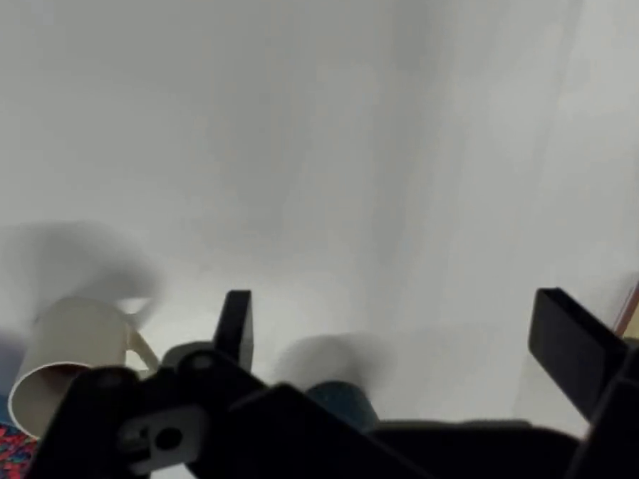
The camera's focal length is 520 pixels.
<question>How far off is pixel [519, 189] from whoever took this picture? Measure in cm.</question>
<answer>about 54.6 centimeters</answer>
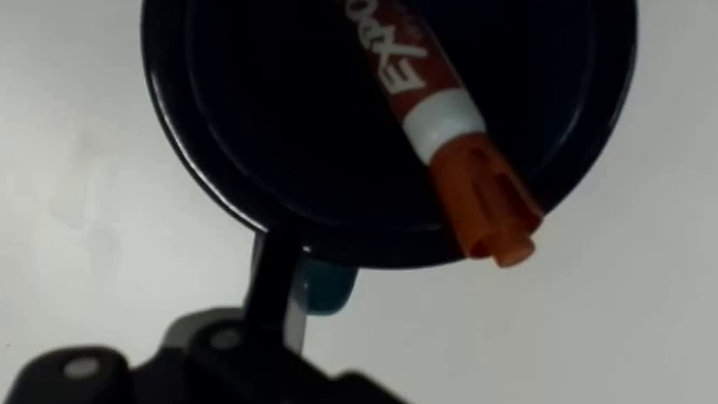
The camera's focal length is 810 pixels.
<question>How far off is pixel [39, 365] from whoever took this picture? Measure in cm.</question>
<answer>about 11.1 centimeters</answer>
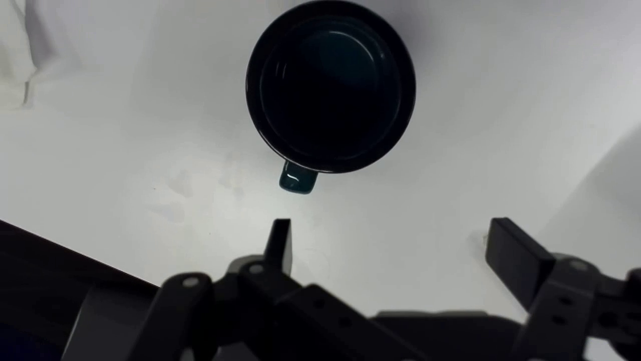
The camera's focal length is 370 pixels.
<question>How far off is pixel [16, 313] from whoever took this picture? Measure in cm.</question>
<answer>about 135.9 centimeters</answer>
